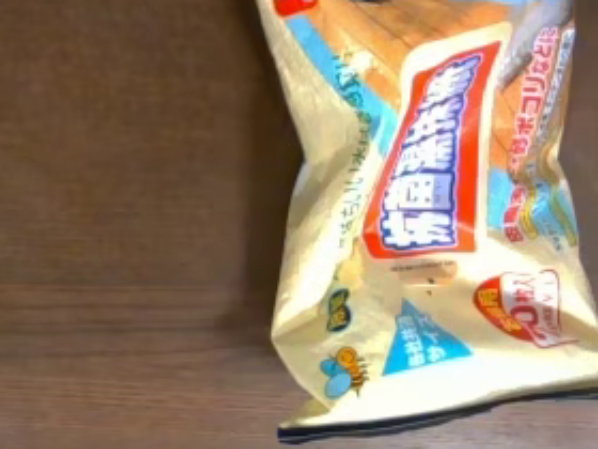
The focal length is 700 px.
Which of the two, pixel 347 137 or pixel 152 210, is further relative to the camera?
pixel 152 210

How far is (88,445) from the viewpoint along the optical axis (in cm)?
28.5

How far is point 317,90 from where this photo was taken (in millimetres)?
238

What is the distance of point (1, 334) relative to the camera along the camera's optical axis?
0.270 metres

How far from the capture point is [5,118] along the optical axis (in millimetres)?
258

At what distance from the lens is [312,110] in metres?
0.243

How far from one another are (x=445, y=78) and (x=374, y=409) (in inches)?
4.62

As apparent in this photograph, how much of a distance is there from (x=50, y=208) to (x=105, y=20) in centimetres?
7.5

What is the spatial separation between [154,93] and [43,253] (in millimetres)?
78

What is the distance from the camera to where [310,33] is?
230mm

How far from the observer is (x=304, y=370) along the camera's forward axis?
10.38 inches

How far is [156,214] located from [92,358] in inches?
2.60

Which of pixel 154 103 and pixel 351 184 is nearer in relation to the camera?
pixel 351 184

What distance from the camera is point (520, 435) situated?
1.046 feet

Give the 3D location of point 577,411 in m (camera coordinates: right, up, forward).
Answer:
(0.123, -0.084, 0.321)

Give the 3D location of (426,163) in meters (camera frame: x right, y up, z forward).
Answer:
(0.045, 0.022, 0.258)

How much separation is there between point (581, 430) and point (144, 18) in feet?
0.852

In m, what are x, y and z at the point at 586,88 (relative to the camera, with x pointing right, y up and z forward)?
(0.114, 0.054, 0.297)

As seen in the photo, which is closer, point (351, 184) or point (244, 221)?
point (351, 184)

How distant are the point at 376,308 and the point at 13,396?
15.3 centimetres

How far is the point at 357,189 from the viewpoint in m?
0.248
